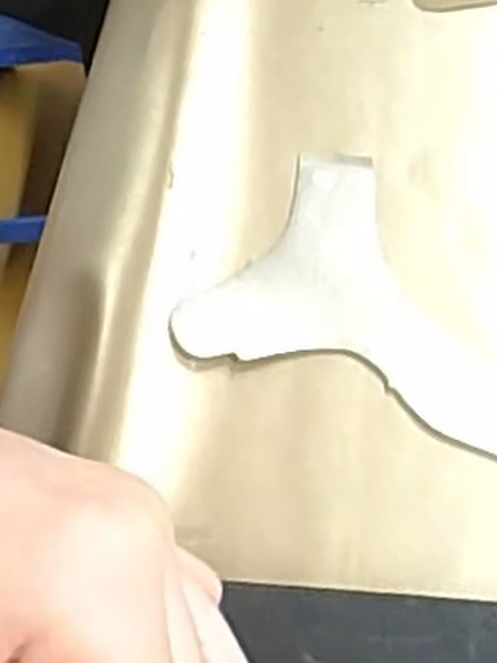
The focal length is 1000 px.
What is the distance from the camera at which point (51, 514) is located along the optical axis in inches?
6.40

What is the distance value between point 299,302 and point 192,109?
8.9 cm

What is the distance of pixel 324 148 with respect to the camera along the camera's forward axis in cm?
37.4

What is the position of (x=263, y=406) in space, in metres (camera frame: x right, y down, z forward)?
(0.005, 0.024, 0.341)

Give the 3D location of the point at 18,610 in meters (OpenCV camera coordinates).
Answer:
(-0.033, 0.039, 0.155)

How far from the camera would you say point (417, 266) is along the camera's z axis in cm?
35.7

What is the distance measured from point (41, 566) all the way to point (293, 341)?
0.20 m

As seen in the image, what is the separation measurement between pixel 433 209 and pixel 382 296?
0.04 m

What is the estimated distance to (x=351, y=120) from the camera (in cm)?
37.4

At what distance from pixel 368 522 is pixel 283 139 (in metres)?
0.14

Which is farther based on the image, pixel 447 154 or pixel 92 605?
pixel 447 154

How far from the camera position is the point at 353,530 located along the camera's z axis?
12.66 inches

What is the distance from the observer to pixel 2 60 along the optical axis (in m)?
0.80

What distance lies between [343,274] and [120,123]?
110 millimetres

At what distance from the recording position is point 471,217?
362mm

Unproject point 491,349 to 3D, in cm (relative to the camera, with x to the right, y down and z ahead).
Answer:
(8.2, 0.6, 34.4)

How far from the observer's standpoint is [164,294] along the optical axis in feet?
1.17

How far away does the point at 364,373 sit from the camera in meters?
0.34

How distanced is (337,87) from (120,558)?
26.0 centimetres
